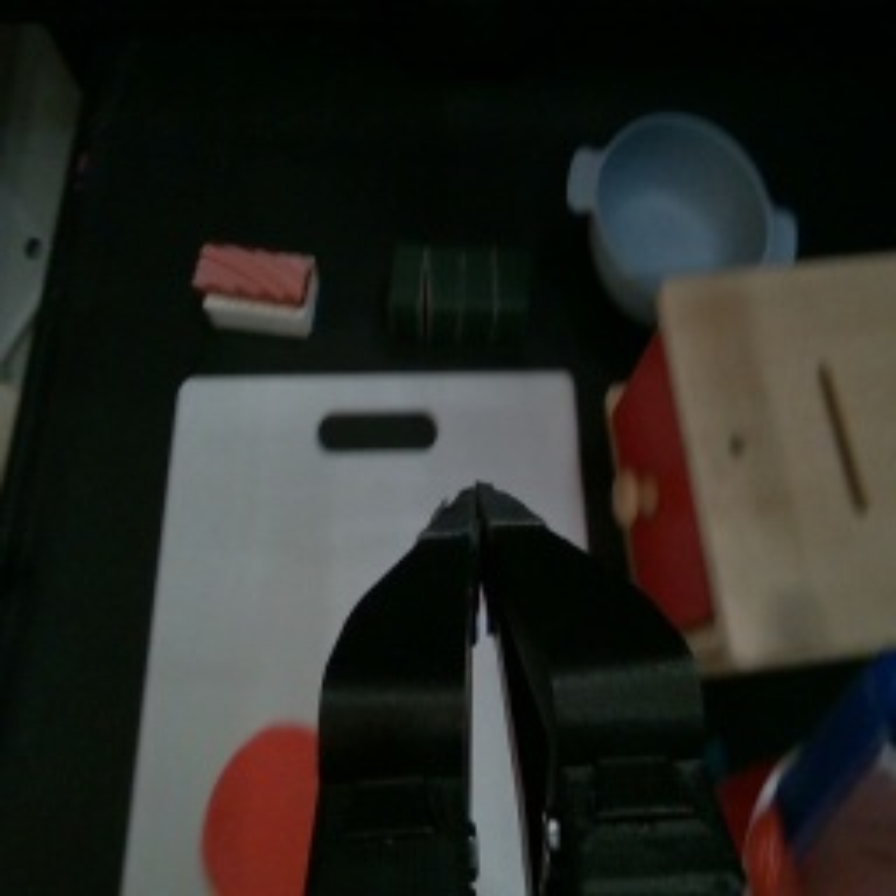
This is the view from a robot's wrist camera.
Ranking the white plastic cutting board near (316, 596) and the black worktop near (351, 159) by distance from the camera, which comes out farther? the black worktop
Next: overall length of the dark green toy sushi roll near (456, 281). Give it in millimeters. about 93mm
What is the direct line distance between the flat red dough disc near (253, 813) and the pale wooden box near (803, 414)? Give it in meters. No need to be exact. about 0.32m
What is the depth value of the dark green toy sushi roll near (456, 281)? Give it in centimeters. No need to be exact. about 37cm
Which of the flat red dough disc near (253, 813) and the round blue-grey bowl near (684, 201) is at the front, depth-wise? the flat red dough disc
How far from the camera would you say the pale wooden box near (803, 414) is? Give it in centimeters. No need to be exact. about 26cm
